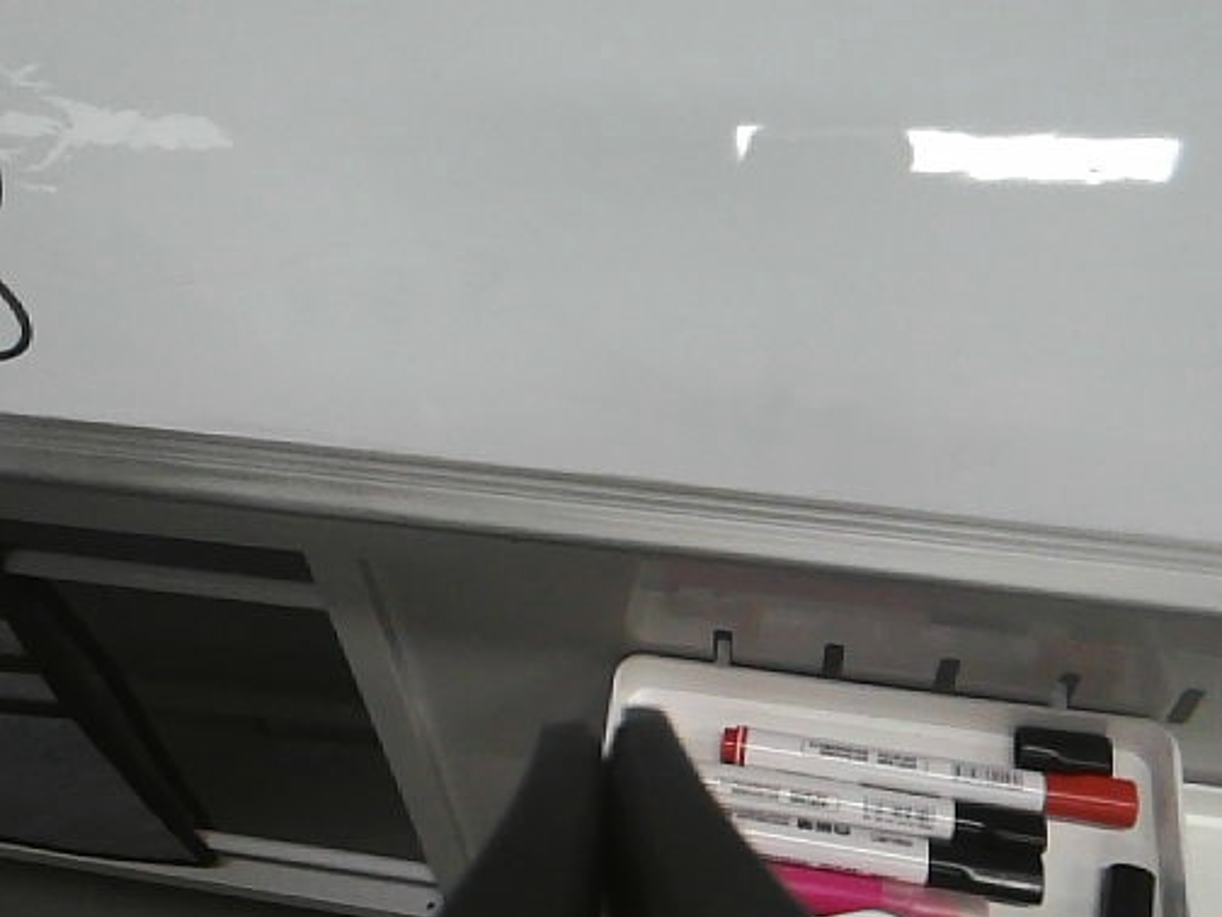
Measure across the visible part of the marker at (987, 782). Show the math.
Physical span ≈ 14.4 cm
Endpoints: (721, 740), (1138, 806)
Span in pixels = √((1138 − 721)² + (806 − 740)²) = 422 px
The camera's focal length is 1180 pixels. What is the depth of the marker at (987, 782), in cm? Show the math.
Depth = focal length × physical span ÷ span in pixels = 1180 × 14.4 ÷ 422 = 40.3 cm
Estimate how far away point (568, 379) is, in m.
0.316
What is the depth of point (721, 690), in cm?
44.1
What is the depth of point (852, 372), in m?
0.302
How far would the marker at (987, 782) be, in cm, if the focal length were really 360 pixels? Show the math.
Depth = focal length × physical span ÷ span in pixels = 360 × 14.4 ÷ 422 = 12.3 cm
